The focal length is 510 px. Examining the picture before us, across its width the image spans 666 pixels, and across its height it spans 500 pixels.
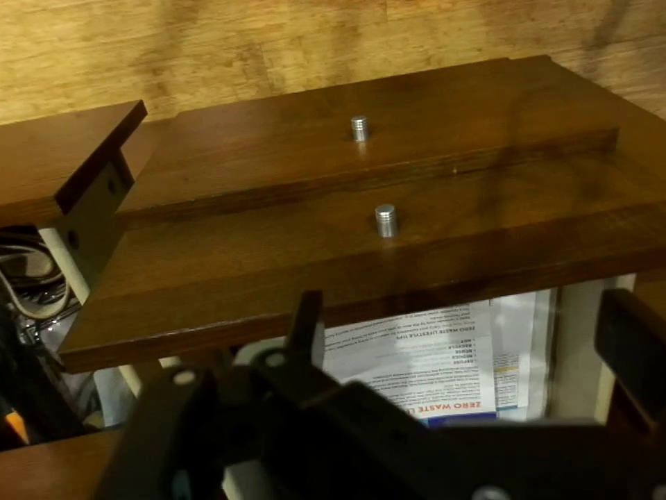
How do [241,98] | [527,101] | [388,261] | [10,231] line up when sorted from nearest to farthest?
[388,261], [527,101], [10,231], [241,98]

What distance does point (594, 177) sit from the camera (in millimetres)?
306

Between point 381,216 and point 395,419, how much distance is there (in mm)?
204

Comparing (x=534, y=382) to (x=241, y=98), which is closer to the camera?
(x=534, y=382)

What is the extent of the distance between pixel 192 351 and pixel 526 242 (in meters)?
0.180

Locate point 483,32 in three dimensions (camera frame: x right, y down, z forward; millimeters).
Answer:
(357, -515, 1192)

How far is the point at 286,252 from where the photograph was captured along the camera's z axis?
29.3 cm

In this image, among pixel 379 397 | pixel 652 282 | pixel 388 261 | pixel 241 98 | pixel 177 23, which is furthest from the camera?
pixel 241 98

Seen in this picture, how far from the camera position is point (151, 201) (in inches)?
13.82

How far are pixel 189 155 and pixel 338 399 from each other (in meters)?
0.354

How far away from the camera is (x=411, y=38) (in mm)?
1188

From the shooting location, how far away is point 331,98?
1.559 feet

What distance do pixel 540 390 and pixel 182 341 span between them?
31.7 cm

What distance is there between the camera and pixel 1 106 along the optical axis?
1227 millimetres

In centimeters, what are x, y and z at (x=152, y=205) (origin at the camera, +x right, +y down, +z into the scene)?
(-11.9, -3.0, 34.5)

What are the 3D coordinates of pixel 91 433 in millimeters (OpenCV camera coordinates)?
(-224, 171, 488)

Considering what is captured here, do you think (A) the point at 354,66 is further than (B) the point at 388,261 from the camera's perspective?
Yes

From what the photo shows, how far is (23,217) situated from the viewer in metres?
0.346

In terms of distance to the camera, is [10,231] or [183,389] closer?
[183,389]

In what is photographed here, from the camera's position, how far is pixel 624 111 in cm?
85.5

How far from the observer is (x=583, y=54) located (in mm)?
1232

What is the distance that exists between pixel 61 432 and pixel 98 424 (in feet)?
0.135

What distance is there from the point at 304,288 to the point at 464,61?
3.690ft
